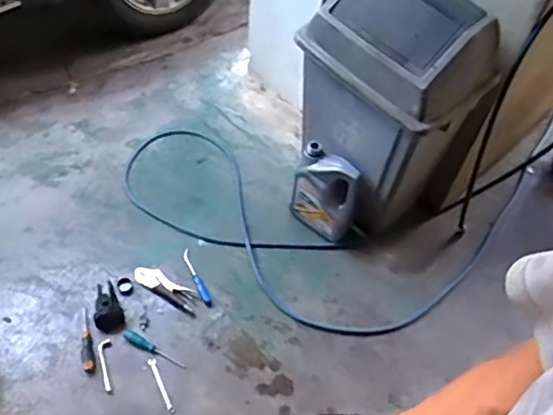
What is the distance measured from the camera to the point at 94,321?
1537mm

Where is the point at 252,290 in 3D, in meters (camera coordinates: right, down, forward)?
(-0.071, 0.241, 1.642)

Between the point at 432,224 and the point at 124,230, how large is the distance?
0.944 m

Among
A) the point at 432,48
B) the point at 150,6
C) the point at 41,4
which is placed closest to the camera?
the point at 432,48

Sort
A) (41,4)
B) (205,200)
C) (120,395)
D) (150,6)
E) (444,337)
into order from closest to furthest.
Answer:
1. (120,395)
2. (444,337)
3. (205,200)
4. (41,4)
5. (150,6)

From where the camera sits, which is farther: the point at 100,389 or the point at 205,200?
the point at 205,200

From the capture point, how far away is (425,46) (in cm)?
121.5

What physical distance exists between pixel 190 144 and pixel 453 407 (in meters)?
1.647

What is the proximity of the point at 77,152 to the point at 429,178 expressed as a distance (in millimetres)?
1184

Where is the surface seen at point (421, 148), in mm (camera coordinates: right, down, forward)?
(358, -147, 1425)

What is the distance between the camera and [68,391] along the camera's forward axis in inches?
56.53

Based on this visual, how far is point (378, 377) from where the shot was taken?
1479 mm

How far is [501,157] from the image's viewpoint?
79.29 inches

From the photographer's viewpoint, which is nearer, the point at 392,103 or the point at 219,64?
the point at 392,103

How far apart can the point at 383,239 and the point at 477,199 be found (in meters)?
0.305

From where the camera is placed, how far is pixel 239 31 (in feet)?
7.842

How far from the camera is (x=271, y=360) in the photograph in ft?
5.003

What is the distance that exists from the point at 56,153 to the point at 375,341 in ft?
4.084

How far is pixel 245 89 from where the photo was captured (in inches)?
85.91

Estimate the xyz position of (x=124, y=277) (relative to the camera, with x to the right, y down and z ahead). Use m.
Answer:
(-0.439, 0.202, 1.618)

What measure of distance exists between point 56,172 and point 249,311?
847 mm

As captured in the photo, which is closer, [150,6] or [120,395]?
[120,395]

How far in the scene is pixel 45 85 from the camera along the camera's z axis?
2.118m
